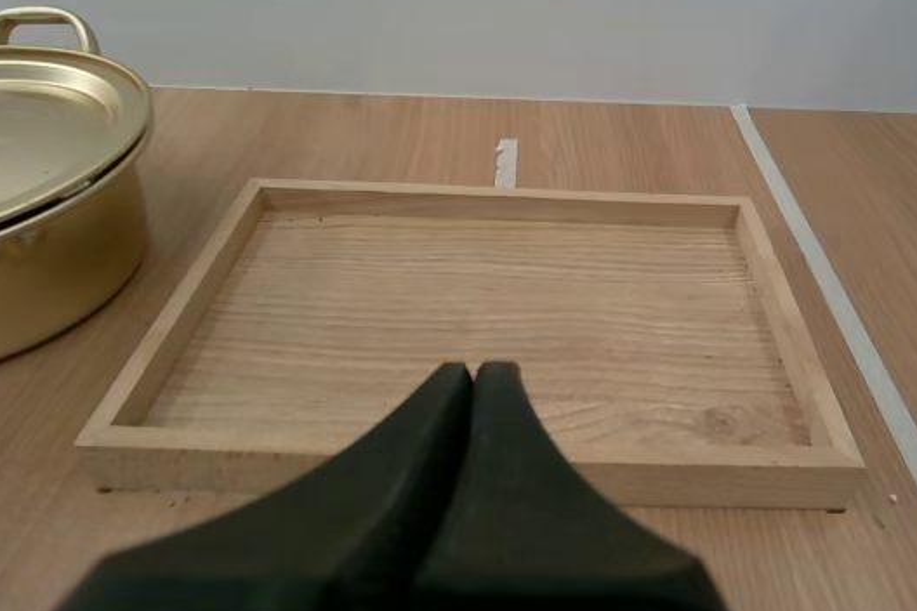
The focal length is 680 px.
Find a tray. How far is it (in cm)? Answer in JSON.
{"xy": [481, 289], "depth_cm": 30.7}
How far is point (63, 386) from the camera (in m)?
0.263
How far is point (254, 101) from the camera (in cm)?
46.4
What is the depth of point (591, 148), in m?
0.431
